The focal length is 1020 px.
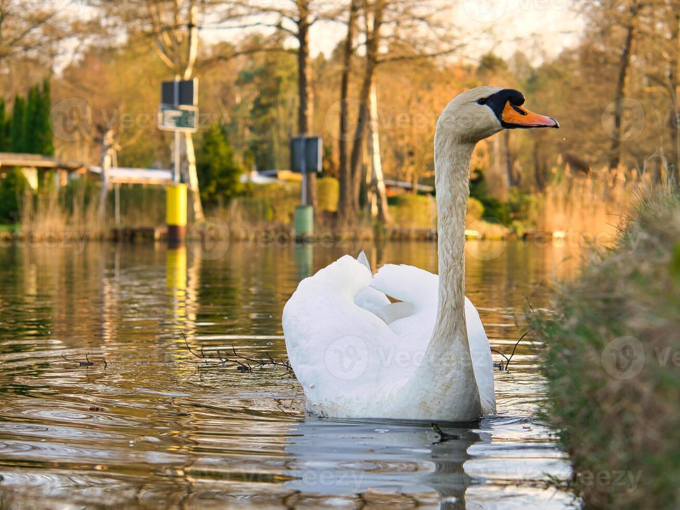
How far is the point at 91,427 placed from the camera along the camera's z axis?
482 centimetres

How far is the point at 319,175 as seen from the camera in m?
46.8

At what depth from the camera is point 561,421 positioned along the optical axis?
3.52m

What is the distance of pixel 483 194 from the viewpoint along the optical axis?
48.8 metres

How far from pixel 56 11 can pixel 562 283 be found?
32427mm

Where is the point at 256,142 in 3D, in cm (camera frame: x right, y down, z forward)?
(-575, -778, 7025)

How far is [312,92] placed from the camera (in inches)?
1266

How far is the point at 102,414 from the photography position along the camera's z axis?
16.9ft

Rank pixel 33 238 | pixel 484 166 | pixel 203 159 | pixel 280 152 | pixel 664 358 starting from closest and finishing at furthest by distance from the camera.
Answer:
1. pixel 664 358
2. pixel 33 238
3. pixel 203 159
4. pixel 484 166
5. pixel 280 152

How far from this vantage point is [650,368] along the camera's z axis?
2516mm

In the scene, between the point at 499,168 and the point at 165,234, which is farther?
the point at 499,168

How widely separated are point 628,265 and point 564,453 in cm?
143

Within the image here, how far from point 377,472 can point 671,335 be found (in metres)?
1.81

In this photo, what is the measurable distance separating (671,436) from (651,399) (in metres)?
0.12

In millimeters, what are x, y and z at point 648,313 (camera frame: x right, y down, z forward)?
(764, 144, 2525)

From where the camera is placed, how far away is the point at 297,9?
30.3 meters

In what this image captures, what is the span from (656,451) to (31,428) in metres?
3.22

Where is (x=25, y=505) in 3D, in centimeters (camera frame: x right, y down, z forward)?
(-105, 83, 339)

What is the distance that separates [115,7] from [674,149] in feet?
67.6

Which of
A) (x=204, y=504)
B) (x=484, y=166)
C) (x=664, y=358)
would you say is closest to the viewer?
(x=664, y=358)

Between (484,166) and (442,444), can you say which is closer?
(442,444)

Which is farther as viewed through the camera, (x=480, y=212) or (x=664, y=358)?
(x=480, y=212)

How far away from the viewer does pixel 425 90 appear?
51.1 meters
